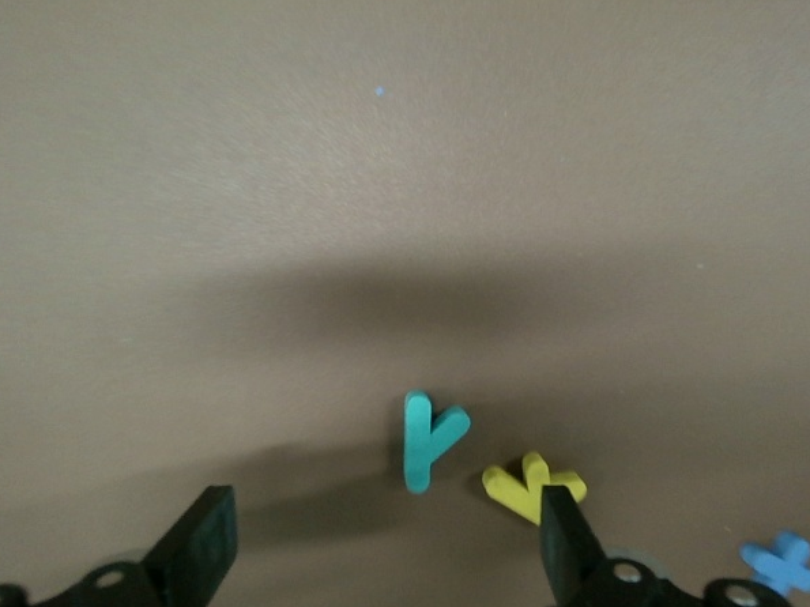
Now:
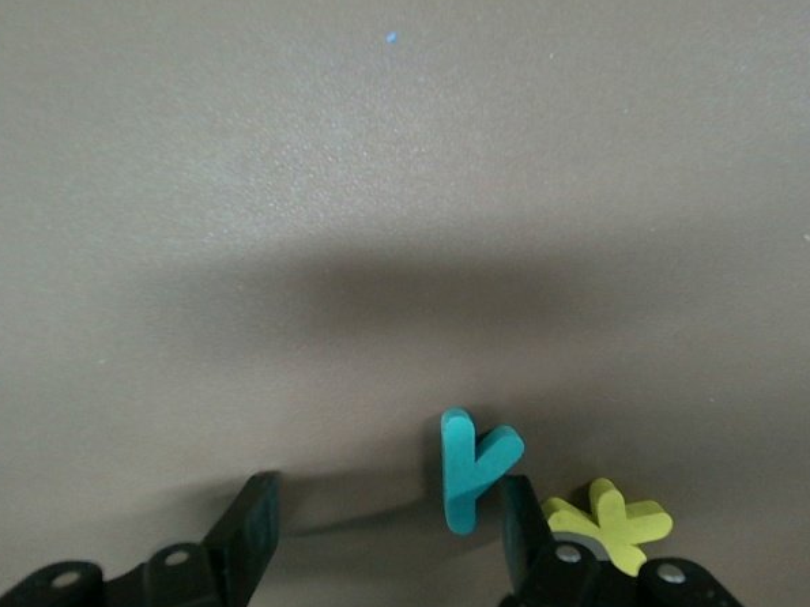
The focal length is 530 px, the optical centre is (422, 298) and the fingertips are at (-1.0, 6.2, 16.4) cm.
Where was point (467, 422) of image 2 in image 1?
[426, 402]
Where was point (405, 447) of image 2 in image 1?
[373, 420]
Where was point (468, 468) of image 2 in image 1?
[425, 439]
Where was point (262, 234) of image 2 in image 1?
[266, 242]
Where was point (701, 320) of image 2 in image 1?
[616, 328]
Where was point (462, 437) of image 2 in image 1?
[421, 414]
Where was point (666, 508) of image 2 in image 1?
[582, 477]
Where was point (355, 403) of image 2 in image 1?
[335, 383]
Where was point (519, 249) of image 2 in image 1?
[473, 264]
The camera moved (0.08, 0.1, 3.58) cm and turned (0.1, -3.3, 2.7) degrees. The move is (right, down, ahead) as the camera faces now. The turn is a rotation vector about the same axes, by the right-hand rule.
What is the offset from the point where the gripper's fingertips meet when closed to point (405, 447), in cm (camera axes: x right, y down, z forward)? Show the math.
In image 1: (373, 420)
Lens distortion: small
Without the rotation = (373, 420) rotated by (-0.1, 3.3, -2.7) degrees = (409, 422)
Parallax in y = 422 - 447 = -25 px
Pixels from centre = 422 - 298 = 124 px
Depth = (focal length * move down - pixels from centre * move ahead) / parallax = (530 * 0.1 - 124 * 3.58) / (-25) = (53 - 443.92) / (-25) = -390.92 / (-25) = 15.6 cm
Right of the camera = (x - centre x) * depth / focal length = (405 - 422) * 15.6 / 530 = -0.5 cm
Down from the camera = (y - centre y) * depth / focal length = (447 - 298) * 15.6 / 530 = 4.4 cm
Offset = (right, down, depth) - fingertips = (-0.5, 4.4, 15.6) - (-1.0, 6.2, 16.4) = (0.5, -1.8, -0.8) cm
Between the fingers? no
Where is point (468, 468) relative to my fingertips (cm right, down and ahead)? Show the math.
In image 1: (425, 439)
Lens distortion: small
Without the rotation = (425, 439) rotated by (-0.1, 3.3, -2.7) degrees = (462, 439)
Parallax in y = 439 - 468 = -29 px
Pixels from centre = 439 - 298 = 141 px
Depth = (focal length * move down - pixels from centre * move ahead) / parallax = (530 * 0.1 - 141 * 3.58) / (-29) = (53 - 504.78) / (-29) = -451.78 / (-29) = 15.6 cm
Right of the camera = (x - centre x) * depth / focal length = (468 - 422) * 15.6 / 530 = 1.4 cm
Down from the camera = (y - centre y) * depth / focal length = (468 - 298) * 15.6 / 530 = 5.0 cm
Offset = (right, down, depth) - fingertips = (1.4, 5.0, 15.6) - (-1.0, 6.2, 16.4) = (2.4, -1.2, -0.8) cm
Between the fingers? maybe
